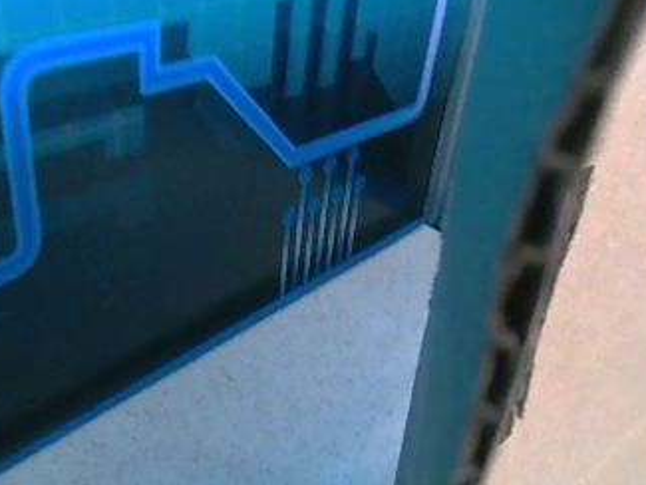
At what distance from the camera does the spot at pixel <16, 484> appear? -> 55.9 cm
Guess how far the spot at pixel <86, 315> is from the lens. -> 59.8 cm
Find the distance between the spot at pixel <24, 265> and the camera. -> 53.6 cm
Assess if the spot at pixel <323, 16> is at a larger distance from the camera than the spot at pixel <60, 299>. -> yep
What is the depth value of the spot at pixel <195, 144>? -> 61.5 cm
How far from the spot at pixel <86, 315> is the spot at pixel <16, 484>? -> 13.0 cm
What is the Euclidean distance between the spot at pixel <24, 265> and the spot at pixel <323, 16>? -> 31.5 cm
